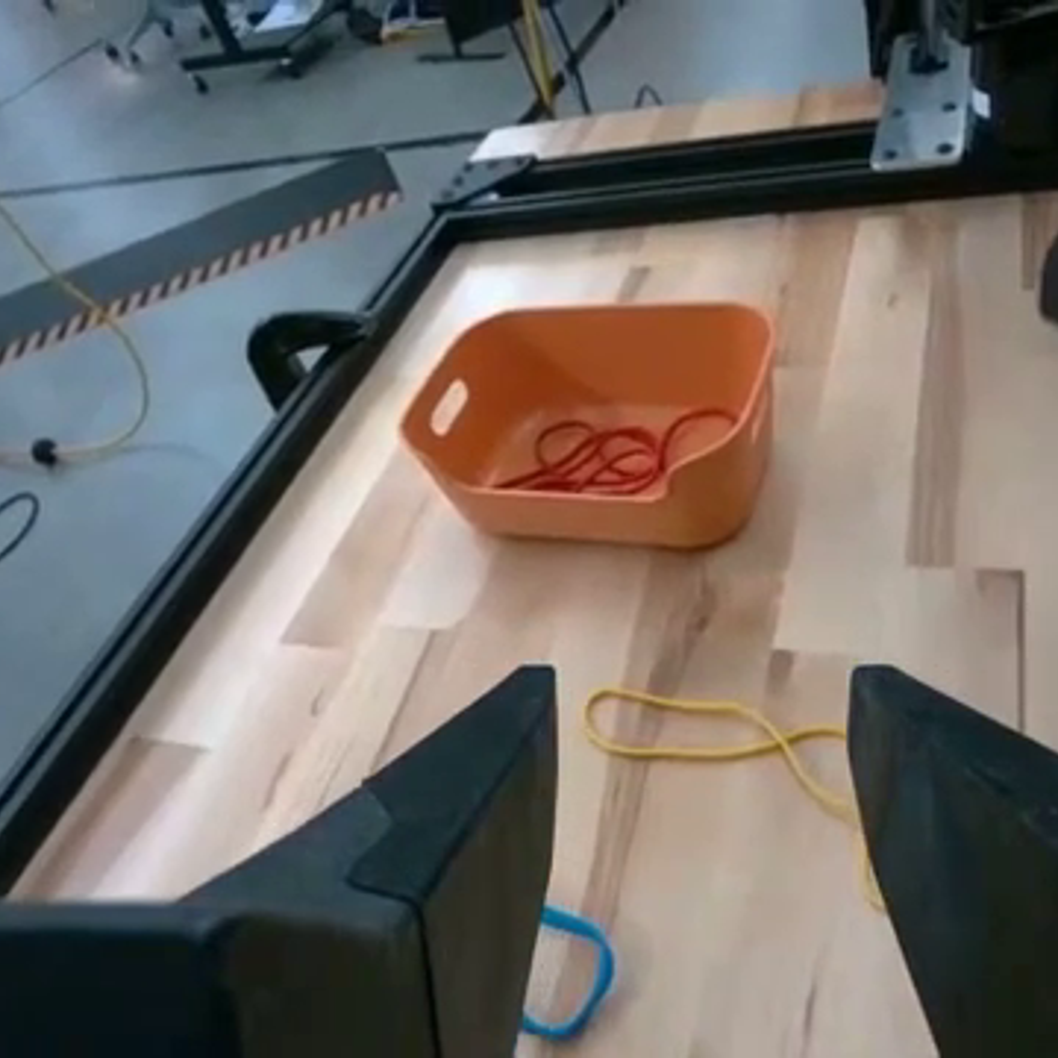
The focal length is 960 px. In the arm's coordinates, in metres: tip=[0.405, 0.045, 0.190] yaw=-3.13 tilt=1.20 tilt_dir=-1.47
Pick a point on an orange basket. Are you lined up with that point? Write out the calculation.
Orange basket: pixel (556, 377)
Going straight down, the gripper lands: below the image
Gap right in the image: about -0.078 m
Gap up in the image: about 0.333 m
Image right, in the arm's axes = (cos(yaw), sin(yaw)) = (cos(-3.13), sin(-3.13)) = (-1.000, -0.012)
Image up, in the arm's axes = (-sin(yaw), cos(yaw)) = (0.012, -1.000)
Move = gap right * image right + gap up * image up = -0.078 * (-1.000, -0.012) + 0.333 * (0.012, -1.000) = (0.082, -0.332) m
Target = tip + move = (0.405, 0.045) + (0.082, -0.332) = (0.487, -0.287) m
Distance to move = sqrt(0.082^2 + (-0.332)^2) = 0.342 m
Lined up (within 0.02 m)? 0.342 >= 0.02, so no
